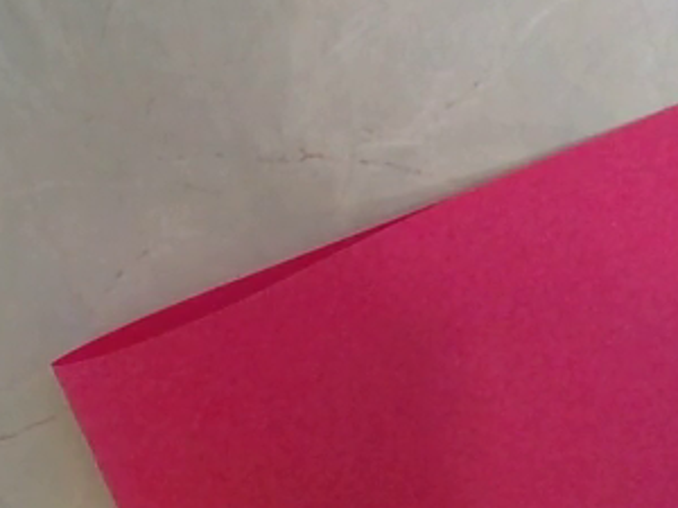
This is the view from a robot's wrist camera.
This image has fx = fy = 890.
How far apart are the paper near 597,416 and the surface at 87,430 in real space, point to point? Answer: ~0.051 m
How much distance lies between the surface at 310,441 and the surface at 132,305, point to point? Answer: Roughly 0.021 m.
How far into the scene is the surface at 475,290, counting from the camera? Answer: It's about 0.085 m away.
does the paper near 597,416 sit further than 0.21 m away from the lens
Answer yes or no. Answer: No.
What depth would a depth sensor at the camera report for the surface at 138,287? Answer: Close to 0.078 m.
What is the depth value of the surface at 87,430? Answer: I'd say 0.079 m.
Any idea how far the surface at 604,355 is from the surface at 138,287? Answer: Looks like 0.046 m.
